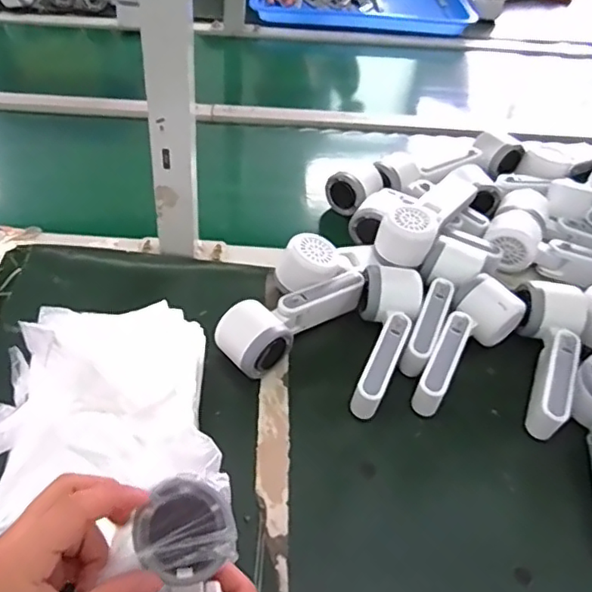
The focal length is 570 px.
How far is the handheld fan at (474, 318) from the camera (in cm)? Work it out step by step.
Endpoints: (508, 288), (412, 409)
Physical size ≈ 14.7 cm
Size in pixels = √((508 - 412)² + (409 - 288)²) = 154 px
Depth = focal length · physical size / size in pixels = 570 · 14.7 / 154 = 54.4 cm
